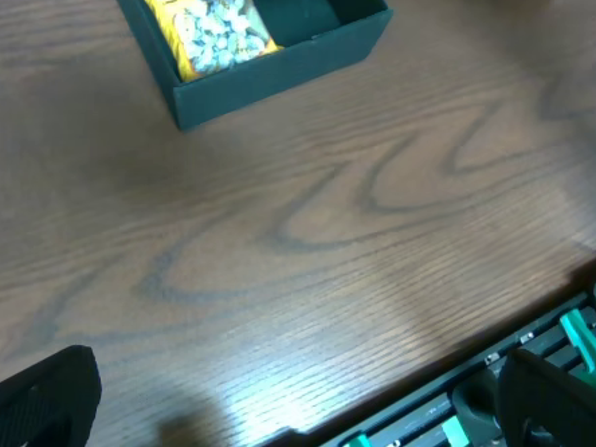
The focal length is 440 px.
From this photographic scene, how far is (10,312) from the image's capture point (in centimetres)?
34.3

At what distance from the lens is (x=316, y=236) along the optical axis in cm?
40.2

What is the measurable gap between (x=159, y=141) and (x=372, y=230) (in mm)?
213

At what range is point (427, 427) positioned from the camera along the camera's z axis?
0.369 metres

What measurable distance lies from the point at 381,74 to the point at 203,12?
0.185 meters

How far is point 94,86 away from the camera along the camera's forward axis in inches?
15.33

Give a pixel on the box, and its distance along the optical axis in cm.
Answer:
(279, 74), 38.2 cm

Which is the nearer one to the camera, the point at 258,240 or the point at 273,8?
the point at 258,240

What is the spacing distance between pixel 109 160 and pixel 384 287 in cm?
27.2

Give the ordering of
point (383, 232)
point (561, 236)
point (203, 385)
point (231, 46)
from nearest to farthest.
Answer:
point (203, 385) < point (231, 46) < point (383, 232) < point (561, 236)

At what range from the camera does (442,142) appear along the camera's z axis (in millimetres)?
444

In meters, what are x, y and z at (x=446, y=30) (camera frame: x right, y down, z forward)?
(0.162, -0.211, 0.472)

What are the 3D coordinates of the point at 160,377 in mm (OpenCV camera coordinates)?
(-112, 126, 355)

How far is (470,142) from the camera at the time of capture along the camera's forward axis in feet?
1.478

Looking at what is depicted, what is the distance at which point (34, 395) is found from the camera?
2.89 inches

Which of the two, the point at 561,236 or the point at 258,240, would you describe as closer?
the point at 258,240

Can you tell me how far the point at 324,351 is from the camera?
38.3 cm

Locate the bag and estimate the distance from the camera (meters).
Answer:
(203,23), 0.384 meters

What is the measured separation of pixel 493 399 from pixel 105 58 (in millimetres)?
451
